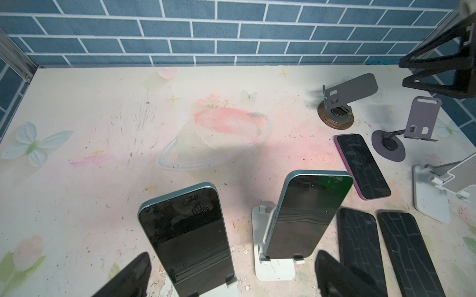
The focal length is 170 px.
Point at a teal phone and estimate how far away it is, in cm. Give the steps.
Location: (185, 238)
Edge pixels: (156, 253), (225, 230)
Size in the image = sqrt((225 - 156)^2 + (253 - 230)^2) = 73 px
Real size ≈ 7.0 cm
Depth = focal length * real size / size in the image = 170 * 7.0 / 73 = 16.3 cm
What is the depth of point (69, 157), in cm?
33.6
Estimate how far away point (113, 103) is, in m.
0.403
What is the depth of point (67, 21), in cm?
39.2
